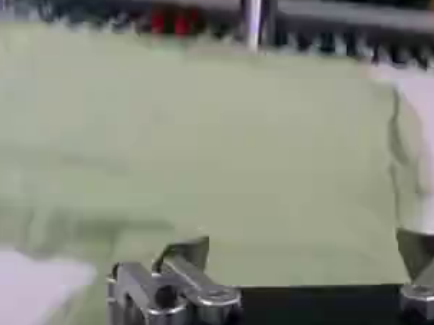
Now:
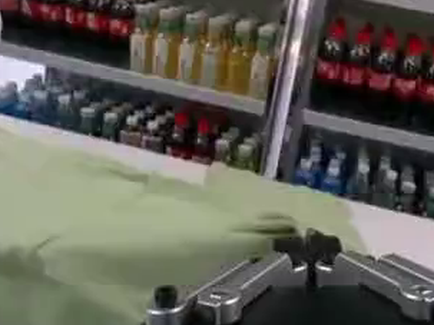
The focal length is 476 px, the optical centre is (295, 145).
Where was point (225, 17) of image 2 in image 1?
out of view
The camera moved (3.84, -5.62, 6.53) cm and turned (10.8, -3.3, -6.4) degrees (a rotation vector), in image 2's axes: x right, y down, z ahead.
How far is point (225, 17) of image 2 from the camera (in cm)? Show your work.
In image 1: out of view, so can't triangulate
Depth by eye ≈ 139.1 cm
